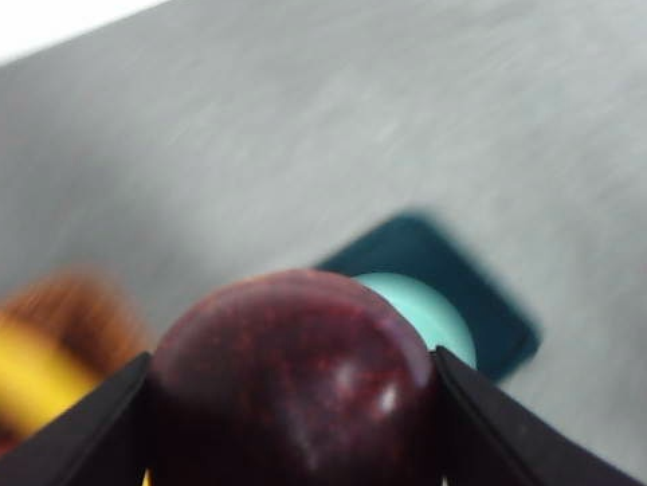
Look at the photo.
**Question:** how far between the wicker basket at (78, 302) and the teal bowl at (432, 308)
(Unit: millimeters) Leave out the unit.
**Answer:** 281

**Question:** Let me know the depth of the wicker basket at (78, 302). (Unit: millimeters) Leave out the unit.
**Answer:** 420

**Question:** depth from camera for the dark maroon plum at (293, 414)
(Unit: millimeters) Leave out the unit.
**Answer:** 93

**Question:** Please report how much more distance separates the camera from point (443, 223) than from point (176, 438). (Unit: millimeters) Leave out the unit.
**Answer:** 466

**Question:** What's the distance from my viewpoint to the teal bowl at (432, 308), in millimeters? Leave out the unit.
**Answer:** 519

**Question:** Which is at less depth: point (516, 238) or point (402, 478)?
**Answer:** point (402, 478)

